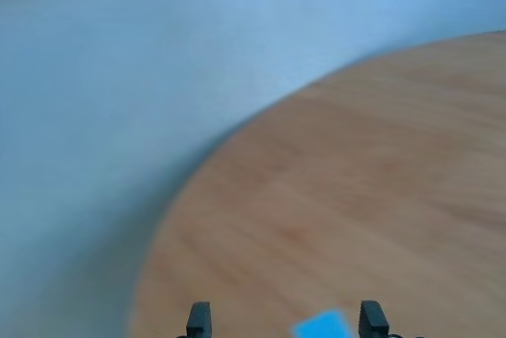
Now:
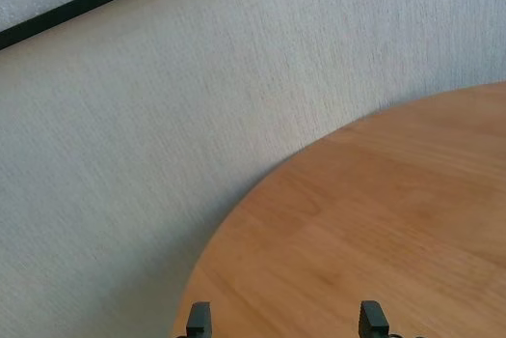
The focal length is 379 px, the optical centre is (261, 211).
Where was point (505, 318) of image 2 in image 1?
[464, 267]
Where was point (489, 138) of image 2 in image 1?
[458, 92]
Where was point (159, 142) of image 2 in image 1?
[117, 94]
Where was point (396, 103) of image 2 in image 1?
[368, 58]
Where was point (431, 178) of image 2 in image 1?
[399, 132]
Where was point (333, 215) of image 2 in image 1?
[300, 171]
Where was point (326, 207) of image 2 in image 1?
[293, 162]
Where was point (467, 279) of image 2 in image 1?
[430, 231]
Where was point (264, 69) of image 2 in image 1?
[228, 15]
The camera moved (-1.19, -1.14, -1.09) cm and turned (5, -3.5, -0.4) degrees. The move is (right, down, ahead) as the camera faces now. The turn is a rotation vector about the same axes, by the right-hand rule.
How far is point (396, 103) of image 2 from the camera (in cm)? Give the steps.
In image 1: (368, 58)
Lens distortion: small
Corrected for the turn = (368, 58) rotated by (-5, 3.5, 0.4) degrees = (391, 94)
Parallax in y = 94 - 103 = -9 px, too small to triangulate
Depth ≈ 52.9 cm
